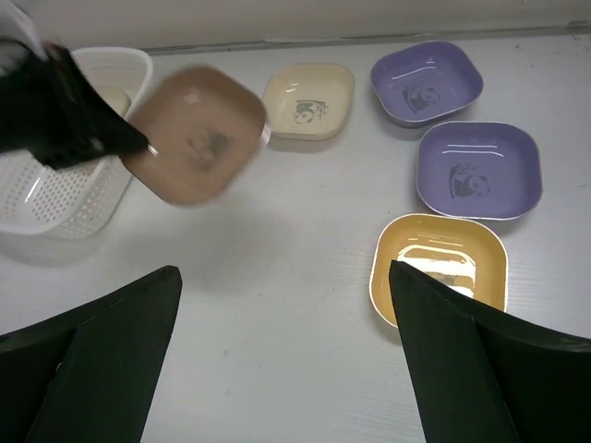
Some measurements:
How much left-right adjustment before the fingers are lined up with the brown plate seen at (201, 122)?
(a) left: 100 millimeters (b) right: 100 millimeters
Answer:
a
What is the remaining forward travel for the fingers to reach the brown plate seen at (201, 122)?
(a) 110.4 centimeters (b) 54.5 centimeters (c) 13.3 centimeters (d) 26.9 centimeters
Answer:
d
